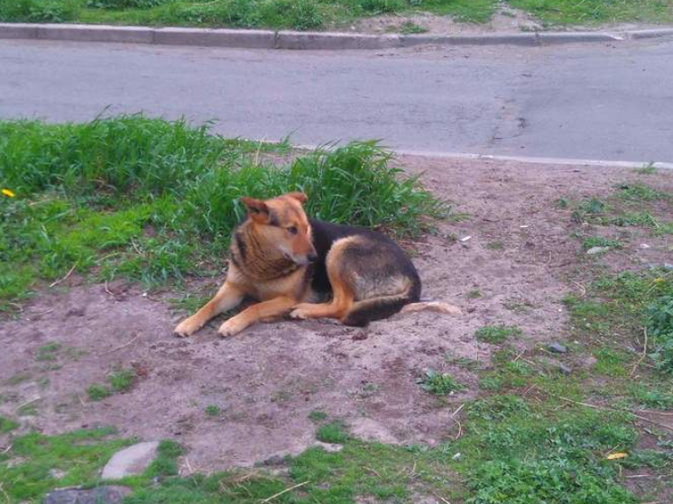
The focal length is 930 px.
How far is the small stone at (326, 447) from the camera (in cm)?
395.1
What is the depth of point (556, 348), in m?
4.848
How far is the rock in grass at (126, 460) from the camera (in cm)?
388.3
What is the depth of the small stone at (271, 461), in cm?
383.8
